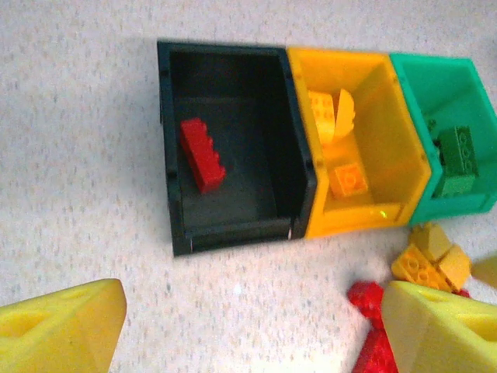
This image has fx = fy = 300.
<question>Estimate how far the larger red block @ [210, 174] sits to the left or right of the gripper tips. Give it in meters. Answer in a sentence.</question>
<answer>Lining my fingers up with the larger red block @ [210, 174] takes a sideways move of 0.040 m to the left.</answer>
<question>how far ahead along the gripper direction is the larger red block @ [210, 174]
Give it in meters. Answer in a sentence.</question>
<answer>Measured along the approach axis, the fingertips are short of the larger red block @ [210, 174] by 0.183 m.</answer>
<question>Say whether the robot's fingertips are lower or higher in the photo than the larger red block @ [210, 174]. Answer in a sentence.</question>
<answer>In the photo, the robot's fingertips appear lower than the larger red block @ [210, 174].</answer>
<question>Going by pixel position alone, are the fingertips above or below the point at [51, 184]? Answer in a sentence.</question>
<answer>In the picture, the fingertips are below the point at [51, 184].</answer>
